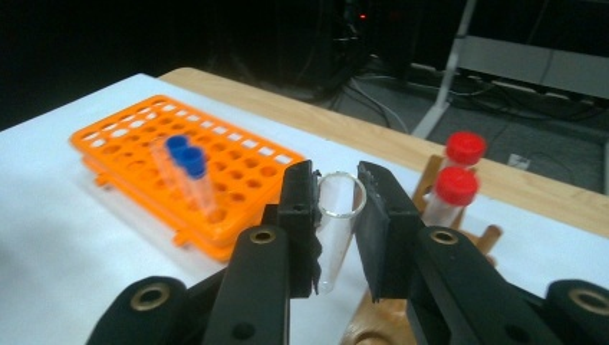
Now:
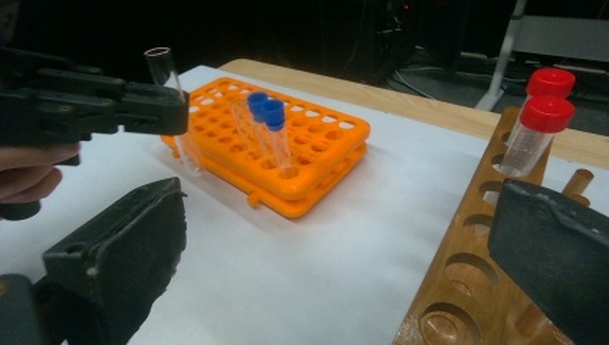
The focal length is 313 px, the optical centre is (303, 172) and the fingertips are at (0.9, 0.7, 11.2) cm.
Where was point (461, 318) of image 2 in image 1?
out of view
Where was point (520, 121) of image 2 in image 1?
[436, 187]
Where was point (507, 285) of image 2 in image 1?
out of view
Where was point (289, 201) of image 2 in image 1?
[217, 246]
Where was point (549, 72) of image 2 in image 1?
[463, 137]
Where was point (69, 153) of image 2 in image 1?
out of view
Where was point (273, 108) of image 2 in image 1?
[193, 157]
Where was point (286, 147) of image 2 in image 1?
[210, 191]
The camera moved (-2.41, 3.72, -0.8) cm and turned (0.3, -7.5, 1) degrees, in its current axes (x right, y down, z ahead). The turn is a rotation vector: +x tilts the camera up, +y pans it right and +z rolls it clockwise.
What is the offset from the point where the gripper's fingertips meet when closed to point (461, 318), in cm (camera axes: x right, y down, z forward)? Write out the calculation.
In image 1: out of view, so can't triangulate
Depth by eye ~ 13.2 cm
Right of the camera = (x - centre x) * depth / focal length = (461 - 303) * 13.2 / 313 = 6.7 cm
Down from the camera = (y - centre y) * depth / focal length = (318 - 172) * 13.2 / 313 = 6.2 cm
Offset = (right, down, depth) - fingertips = (6.7, 6.2, 13.2) - (0.9, 0.7, 11.2) = (5.8, 5.5, 2.0) cm
Is that point where the fingertips would close? no
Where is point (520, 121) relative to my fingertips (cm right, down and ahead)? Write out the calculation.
In image 1: (436, 187)
Lens distortion: small
With the camera's turn undone = (436, 187) rotated by (-0.3, 7.5, -1) degrees = (488, 187)
Parallax in y = 187 - 121 = 66 px
Pixels from centre = 187 - 172 = 15 px
Depth = (focal length * move down - pixels from centre * move ahead) / parallax = (313 * 3.72 - 15 * (-0.8)) / 66 = (1164.36 - (-12)) / 66 = 1176.36 / 66 = 17.8 cm
Right of the camera = (x - centre x) * depth / focal length = (520 - 303) * 17.8 / 313 = 12.3 cm
Down from the camera = (y - centre y) * depth / focal length = (121 - 172) * 17.8 / 313 = -2.9 cm
Offset = (right, down, depth) - fingertips = (12.3, -2.9, 17.8) - (0.9, 0.7, 11.2) = (11.4, -3.6, 6.6) cm
Is that point where the fingertips would close? no
